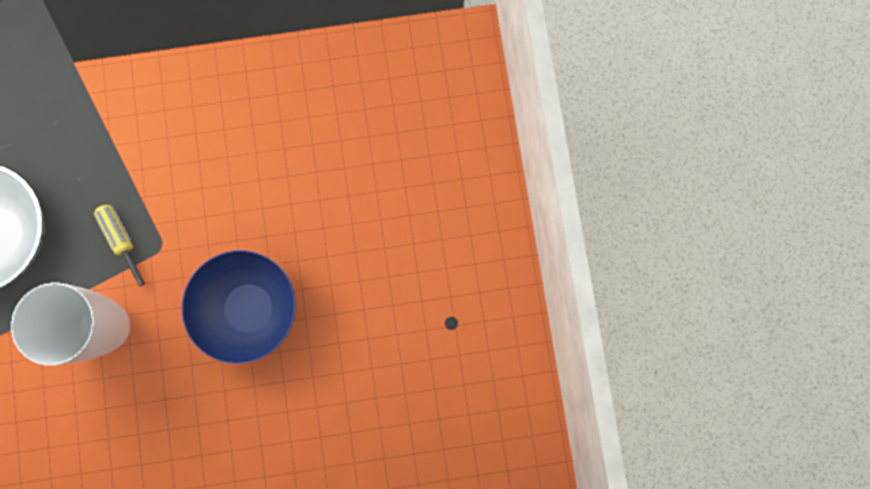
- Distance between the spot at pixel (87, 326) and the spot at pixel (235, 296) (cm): 20.9
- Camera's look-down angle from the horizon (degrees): 82
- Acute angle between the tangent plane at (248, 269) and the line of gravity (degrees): 51
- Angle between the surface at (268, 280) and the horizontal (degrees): 35
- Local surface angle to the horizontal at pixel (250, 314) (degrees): 0
